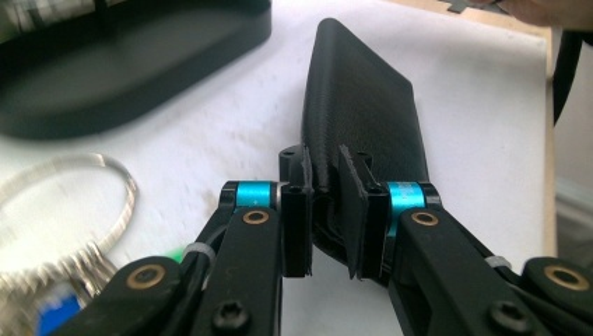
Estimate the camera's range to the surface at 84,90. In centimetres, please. 26.0 centimetres
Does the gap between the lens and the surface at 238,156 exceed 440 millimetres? no
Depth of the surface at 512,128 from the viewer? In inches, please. 9.7 inches
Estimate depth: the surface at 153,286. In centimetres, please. 5.4 centimetres
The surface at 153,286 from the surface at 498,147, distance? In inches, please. 10.0 inches
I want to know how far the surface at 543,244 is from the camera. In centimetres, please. 17.4 centimetres
